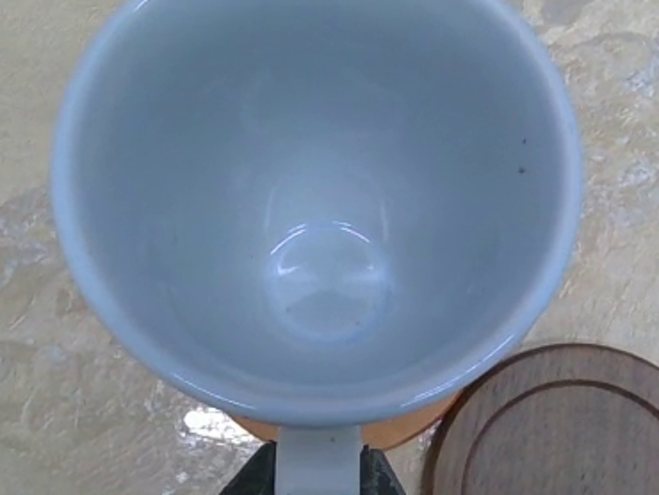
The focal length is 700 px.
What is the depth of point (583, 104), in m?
0.222
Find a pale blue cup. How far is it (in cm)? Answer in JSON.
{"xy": [319, 157], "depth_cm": 15.0}
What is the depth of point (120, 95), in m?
0.116
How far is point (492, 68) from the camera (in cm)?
12.0
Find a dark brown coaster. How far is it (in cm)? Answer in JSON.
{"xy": [581, 472], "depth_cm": 20.1}
